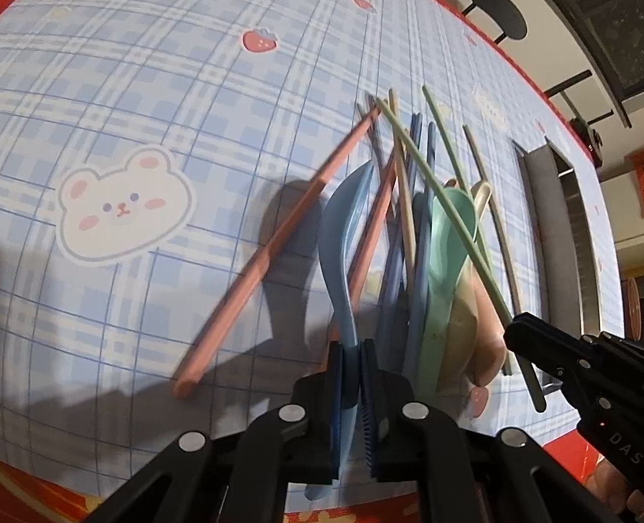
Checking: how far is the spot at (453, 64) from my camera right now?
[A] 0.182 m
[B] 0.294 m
[B]

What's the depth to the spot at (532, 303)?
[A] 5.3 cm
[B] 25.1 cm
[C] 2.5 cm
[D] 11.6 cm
[B]

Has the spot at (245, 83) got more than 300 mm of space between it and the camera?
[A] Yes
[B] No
[B]

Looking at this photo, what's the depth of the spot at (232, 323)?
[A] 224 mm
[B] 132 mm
[B]

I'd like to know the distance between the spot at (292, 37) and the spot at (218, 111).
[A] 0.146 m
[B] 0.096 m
[B]

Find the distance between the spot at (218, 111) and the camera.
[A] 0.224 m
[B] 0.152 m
[B]

